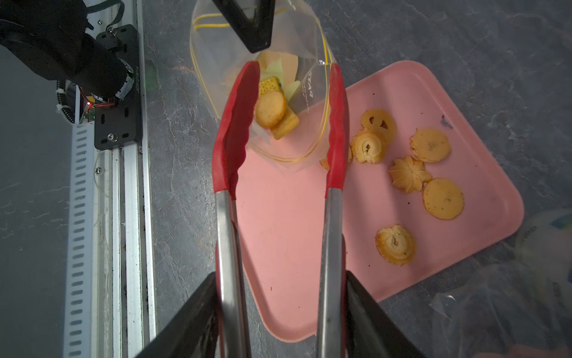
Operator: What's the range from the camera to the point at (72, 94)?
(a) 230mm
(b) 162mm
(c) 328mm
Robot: c
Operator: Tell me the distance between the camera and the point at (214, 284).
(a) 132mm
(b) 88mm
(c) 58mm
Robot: b
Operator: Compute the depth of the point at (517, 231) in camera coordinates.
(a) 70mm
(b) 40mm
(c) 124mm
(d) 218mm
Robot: d
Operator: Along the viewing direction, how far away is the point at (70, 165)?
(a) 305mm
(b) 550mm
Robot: a
